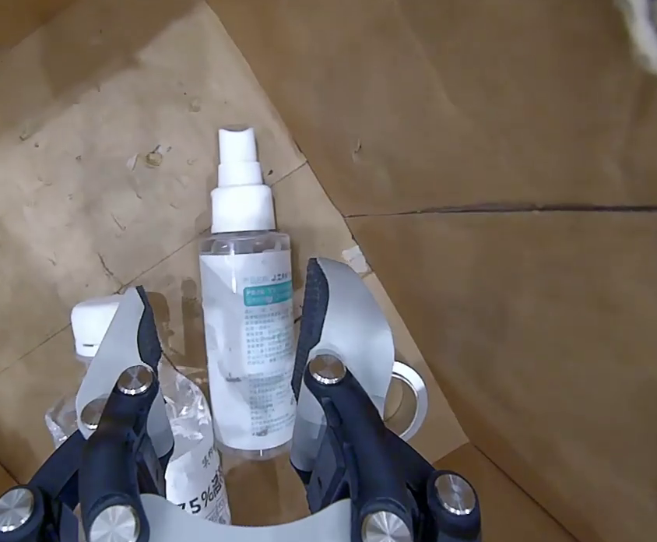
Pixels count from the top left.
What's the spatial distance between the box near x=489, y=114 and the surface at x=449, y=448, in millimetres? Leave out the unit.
205
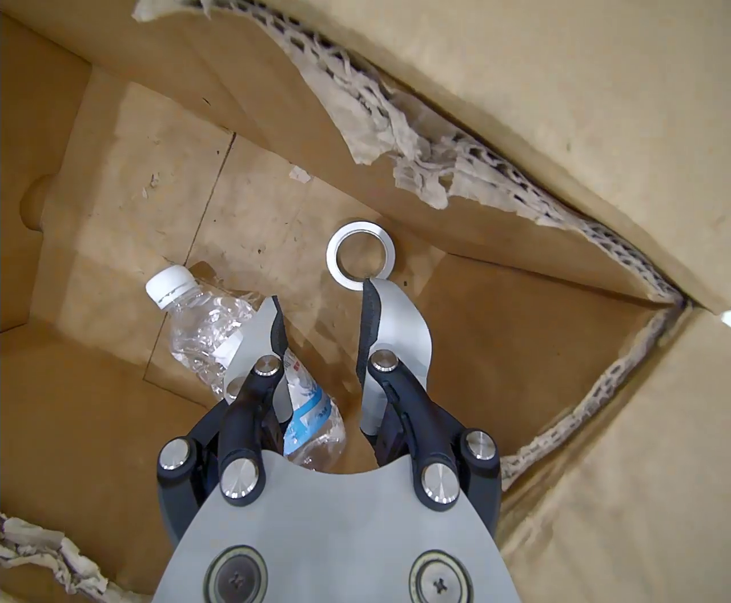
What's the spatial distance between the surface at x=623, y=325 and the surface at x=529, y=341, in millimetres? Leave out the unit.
33
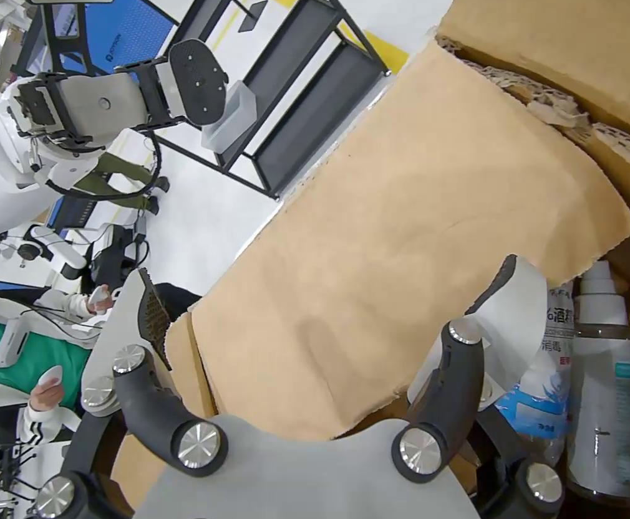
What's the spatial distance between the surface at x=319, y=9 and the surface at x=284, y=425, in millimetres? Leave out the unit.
1396
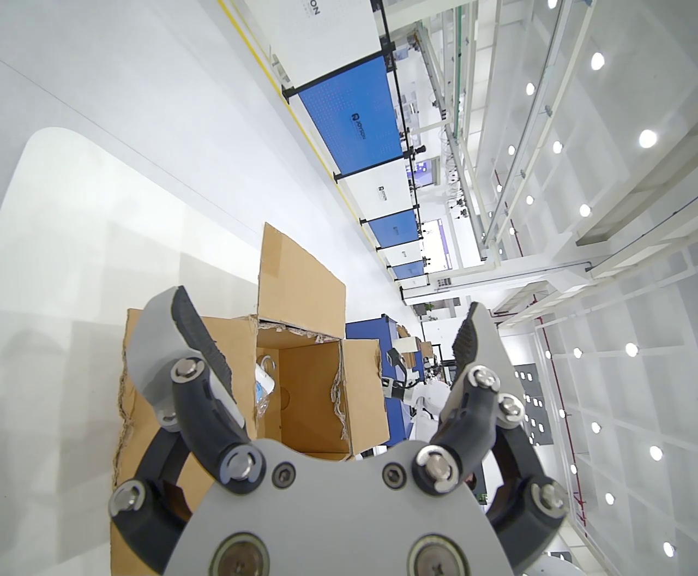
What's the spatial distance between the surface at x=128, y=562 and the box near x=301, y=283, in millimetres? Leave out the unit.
324
